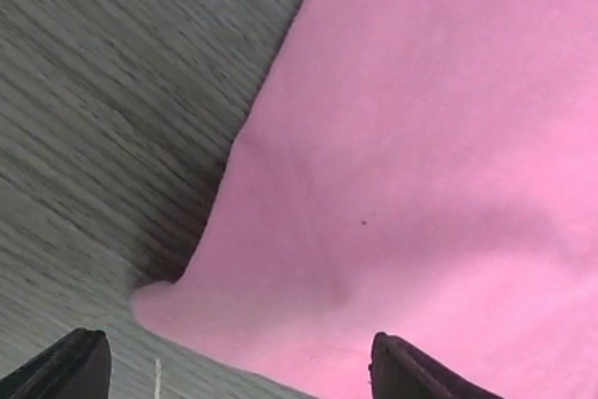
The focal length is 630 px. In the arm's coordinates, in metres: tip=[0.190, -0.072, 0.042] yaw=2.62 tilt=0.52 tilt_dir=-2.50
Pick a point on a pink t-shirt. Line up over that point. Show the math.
Pink t-shirt: at (496, 158)
Going straight down, the gripper lands at: (216, 303)
Offset right in the image ~ 0.080 m
Offset up in the image ~ 0.037 m
Image right, in the arm's axes = (cos(yaw), sin(yaw)) = (cos(2.62), sin(2.62)) = (-0.867, 0.498)
Image up, in the arm's axes = (-sin(yaw), cos(yaw)) = (-0.498, -0.867)
Move = offset right * image right + offset up * image up = 0.080 * (-0.867, 0.498) + 0.037 * (-0.498, -0.867) = (-0.088, 0.008) m
Goal = tip + move = (0.190, -0.072) + (-0.088, 0.008) = (0.102, -0.064) m
Distance to move = sqrt((-0.088)**2 + 0.008**2) = 0.088 m
Lined up already (within 0.02 m)? 0.088 >= 0.02, so no
